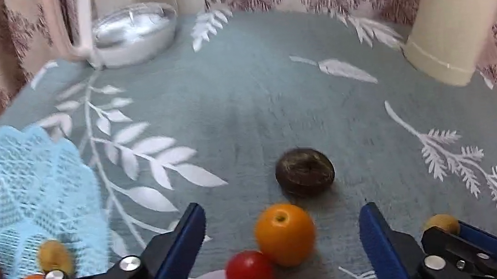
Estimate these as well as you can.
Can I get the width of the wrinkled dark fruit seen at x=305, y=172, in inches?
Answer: I'd say 1.7 inches.
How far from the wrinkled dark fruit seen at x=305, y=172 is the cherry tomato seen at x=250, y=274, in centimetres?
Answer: 8.4 centimetres
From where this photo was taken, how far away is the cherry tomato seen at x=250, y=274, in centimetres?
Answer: Approximately 13.9 centimetres.
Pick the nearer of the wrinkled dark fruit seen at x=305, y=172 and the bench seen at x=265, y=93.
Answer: The closer one is the wrinkled dark fruit.
